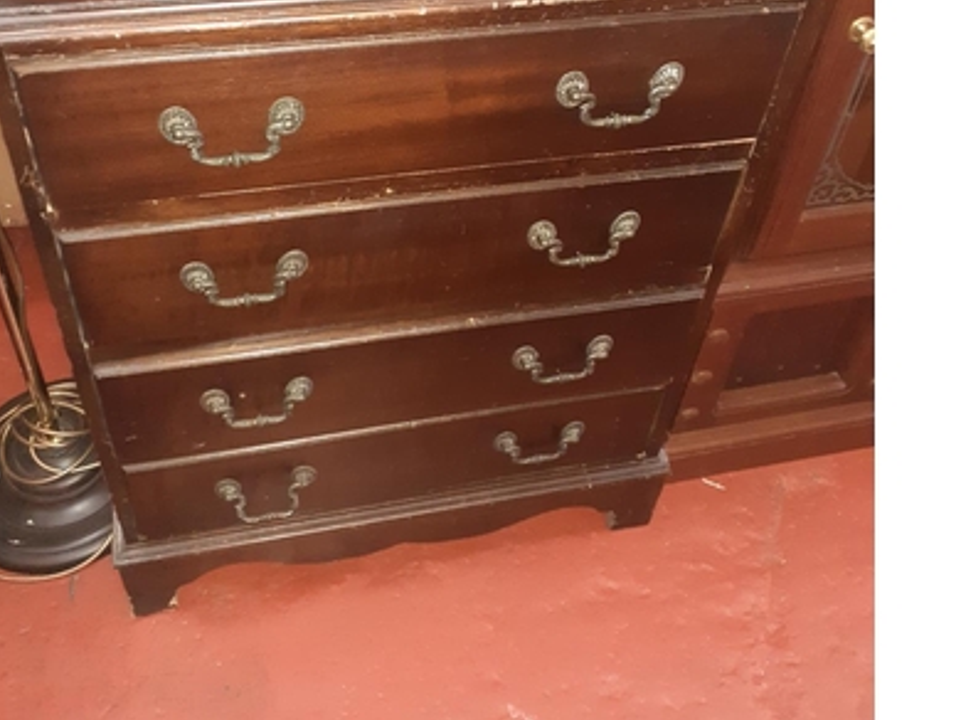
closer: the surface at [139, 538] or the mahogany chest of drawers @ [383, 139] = the mahogany chest of drawers @ [383, 139]
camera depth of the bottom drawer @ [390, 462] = 4.6 ft
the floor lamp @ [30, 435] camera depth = 5.0 ft
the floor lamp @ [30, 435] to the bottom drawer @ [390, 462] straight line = 1.3 ft
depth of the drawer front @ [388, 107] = 3.7 ft
